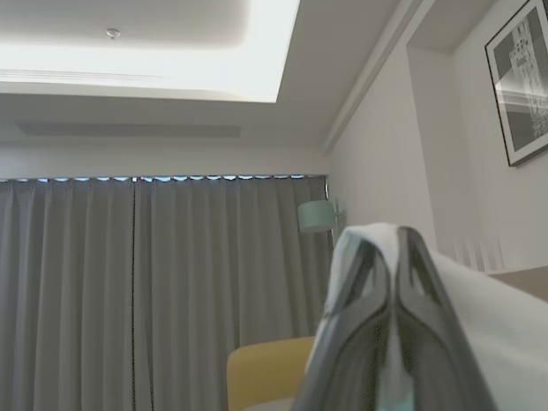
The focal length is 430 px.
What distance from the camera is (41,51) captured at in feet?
9.642

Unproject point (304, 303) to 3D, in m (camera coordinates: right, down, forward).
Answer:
(0.258, 0.817, 3.629)

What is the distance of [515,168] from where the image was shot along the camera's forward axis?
1.680m

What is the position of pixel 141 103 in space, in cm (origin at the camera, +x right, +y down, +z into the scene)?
(-86.8, -69.4, 323.6)

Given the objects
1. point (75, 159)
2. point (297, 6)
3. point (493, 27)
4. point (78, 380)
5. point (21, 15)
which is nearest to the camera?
point (493, 27)

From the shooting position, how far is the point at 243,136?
373.5 cm

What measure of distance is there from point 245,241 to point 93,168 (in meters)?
1.263

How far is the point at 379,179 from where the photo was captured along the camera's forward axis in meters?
2.591

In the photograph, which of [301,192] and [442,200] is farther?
[301,192]

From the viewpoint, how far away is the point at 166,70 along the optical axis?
10.144 feet

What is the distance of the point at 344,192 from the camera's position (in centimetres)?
340.8

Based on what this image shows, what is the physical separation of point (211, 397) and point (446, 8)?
3.052 m

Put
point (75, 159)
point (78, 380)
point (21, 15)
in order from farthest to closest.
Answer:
point (75, 159) → point (78, 380) → point (21, 15)

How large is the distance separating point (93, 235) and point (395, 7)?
2715 mm

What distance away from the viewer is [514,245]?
1699 millimetres

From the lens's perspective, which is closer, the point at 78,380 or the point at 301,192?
the point at 78,380

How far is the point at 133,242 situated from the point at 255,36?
72.09 inches

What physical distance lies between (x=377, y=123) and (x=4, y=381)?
298.7 centimetres

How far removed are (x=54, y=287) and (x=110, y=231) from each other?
52.1 centimetres

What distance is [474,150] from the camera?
1.993m

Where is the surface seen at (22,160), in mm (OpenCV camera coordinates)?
(-1802, -335, 3686)

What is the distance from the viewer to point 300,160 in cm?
393.1

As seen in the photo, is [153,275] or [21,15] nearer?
[21,15]
